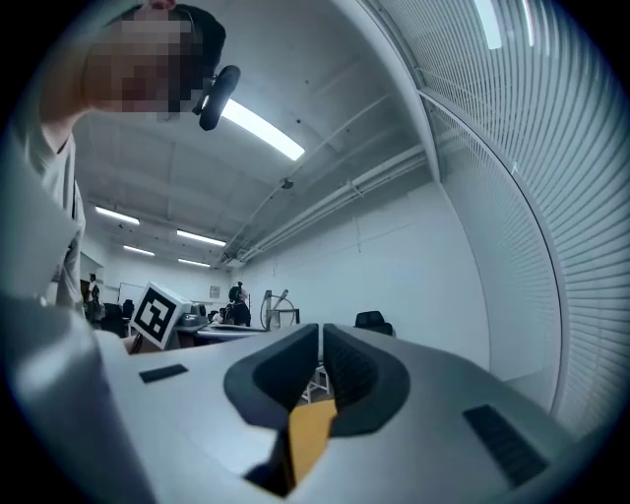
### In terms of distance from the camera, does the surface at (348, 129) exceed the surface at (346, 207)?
No

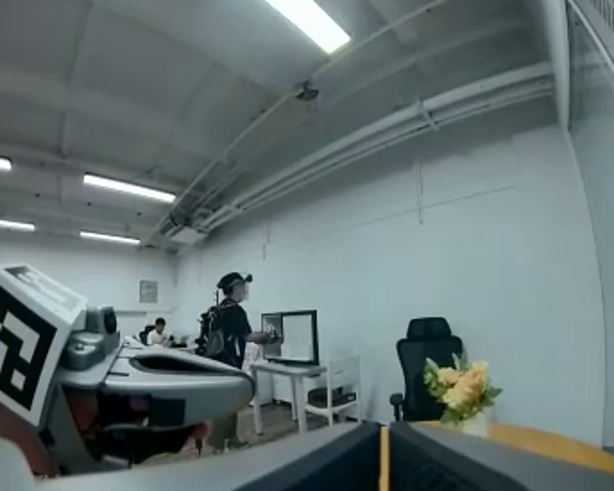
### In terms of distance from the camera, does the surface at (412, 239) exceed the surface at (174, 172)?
No

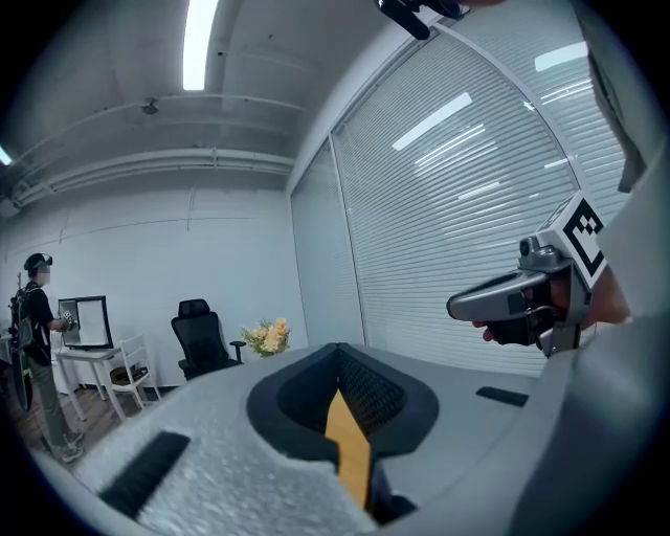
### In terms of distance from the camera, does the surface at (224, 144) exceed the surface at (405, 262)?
Yes

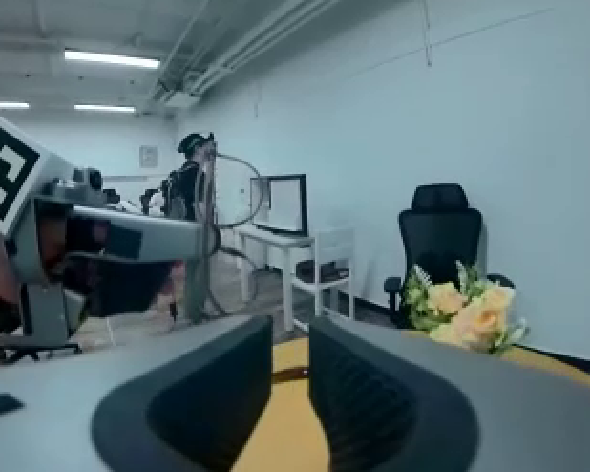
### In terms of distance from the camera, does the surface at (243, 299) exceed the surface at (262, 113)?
No

